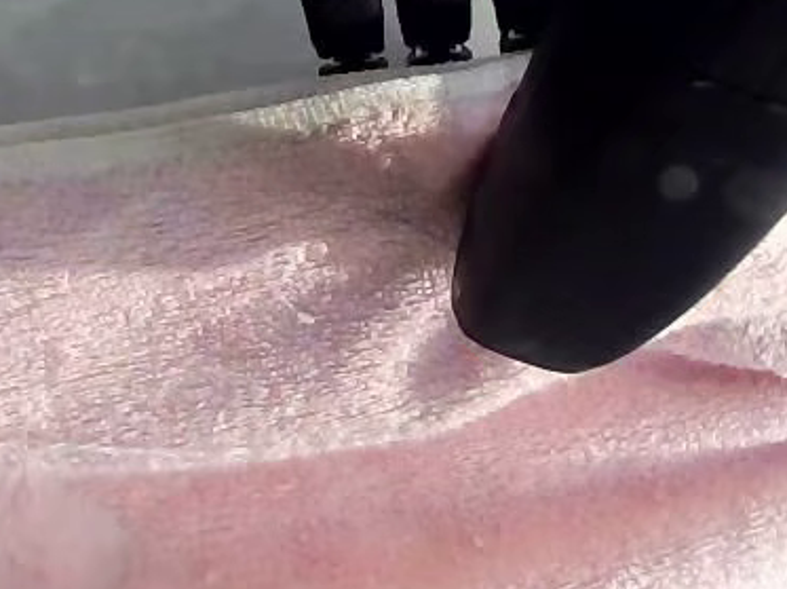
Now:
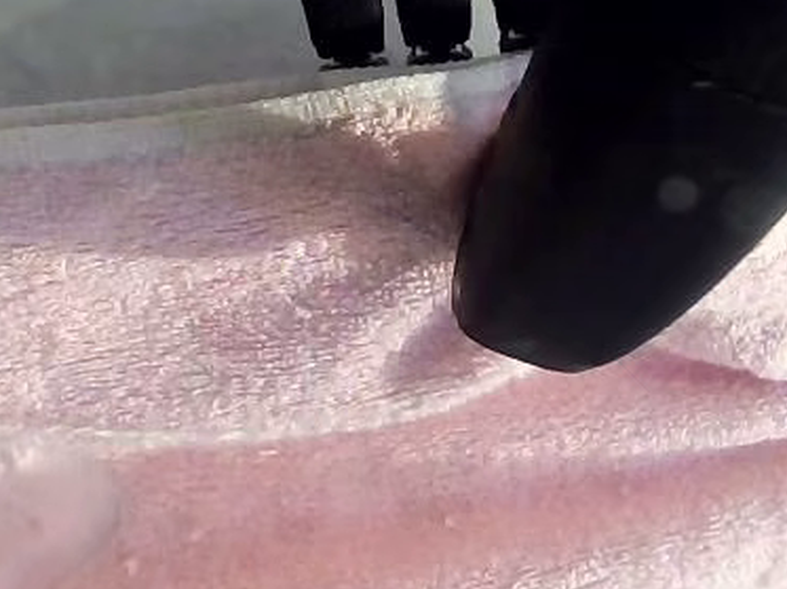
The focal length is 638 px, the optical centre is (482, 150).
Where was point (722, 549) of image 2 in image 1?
[766, 547]
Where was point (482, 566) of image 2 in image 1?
[516, 582]
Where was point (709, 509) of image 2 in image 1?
[749, 506]
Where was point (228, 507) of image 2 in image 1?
[248, 528]
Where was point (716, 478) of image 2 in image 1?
[758, 468]
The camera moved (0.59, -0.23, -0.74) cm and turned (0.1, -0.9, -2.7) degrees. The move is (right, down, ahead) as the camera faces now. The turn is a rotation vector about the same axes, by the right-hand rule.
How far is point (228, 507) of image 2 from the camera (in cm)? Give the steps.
Same point in image 1: (248, 528)
Lens distortion: small
With the camera's turn undone = (248, 528) rotated by (-0.1, 0.9, 2.7) degrees = (242, 516)
Disparity in x = 242 - 228 = 14 px
Pixels from centre = 242 - 482 = -240 px
Depth = (focal length * move right - pixels from centre * move ahead) / disparity = (638 * 0.59 - (-240) * (-0.74)) / 14 = (376.42 - 177.6) / 14 = 198.82 / 14 = 14.2 cm
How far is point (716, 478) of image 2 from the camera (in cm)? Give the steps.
Same point in image 1: (758, 468)
Lens distortion: small
With the camera's turn undone = (758, 468) rotated by (-0.1, 0.9, 2.7) degrees = (755, 485)
Disparity in x = 755 - 716 = 39 px
Pixels from centre = 755 - 482 = 273 px
Depth = (focal length * move right - pixels from centre * move ahead) / disparity = (638 * 0.59 - 273 * (-0.74)) / 39 = (376.42 - (-202.02)) / 39 = 578.44 / 39 = 14.8 cm
